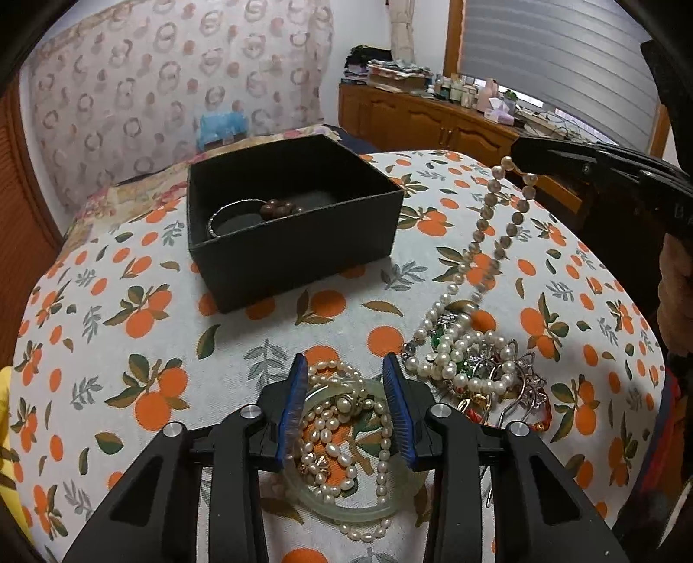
Can you tell how far the cloth seen at <130, 347> is from the camera in inches? Just the number. Answer: 5.2
Answer this for the image: the point at <498, 158> closer to the camera than the point at <275, 270>? Answer yes or no. Answer: No.
is the box seen at <294, 256> closer than 9 inches to the camera
Answer yes or no. Answer: Yes.
Camera distance of the point at <393, 224> in inches? Just the number. Answer: 6.7
Looking at this photo, would you say the point at <339, 418> is nearer to the camera than the point at <242, 325>? Answer yes or no. Answer: Yes.
Going by depth from the camera, is the point at <532, 139> the nearer one relative to the point at <237, 268>? Answer yes or no. Answer: Yes.
In the actual world, the point at <393, 224> is how far from the box seen at <294, 256> in inches? Just the number. Answer: 2.7
